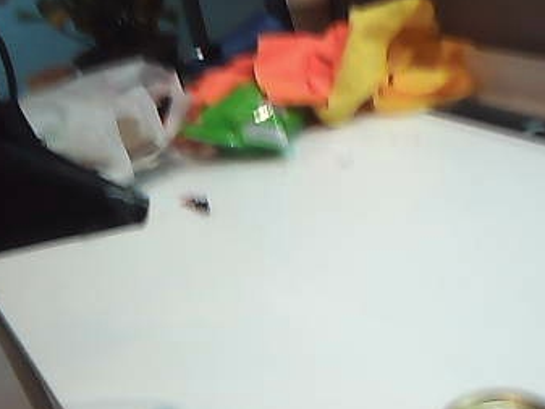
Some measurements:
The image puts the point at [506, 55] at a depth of 0.92 m.
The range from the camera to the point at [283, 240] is 0.72 m.
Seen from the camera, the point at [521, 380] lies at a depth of 0.47 m.
